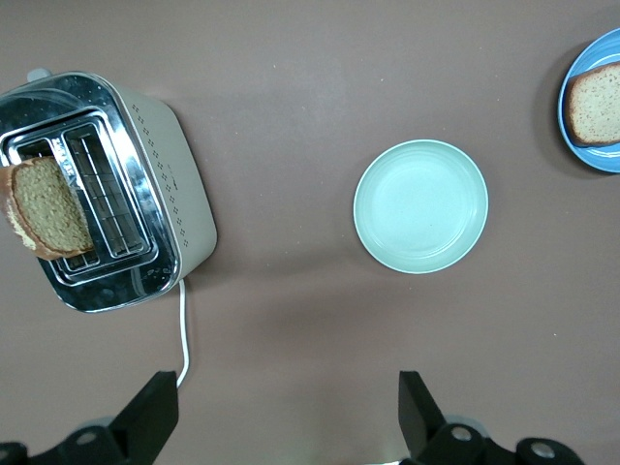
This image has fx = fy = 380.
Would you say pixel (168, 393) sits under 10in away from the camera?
Yes.
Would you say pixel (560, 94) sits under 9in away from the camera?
No.
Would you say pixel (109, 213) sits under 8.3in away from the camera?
No.
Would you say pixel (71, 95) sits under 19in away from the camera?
Yes.
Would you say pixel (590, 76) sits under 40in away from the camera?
Yes.
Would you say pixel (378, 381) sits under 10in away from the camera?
No.
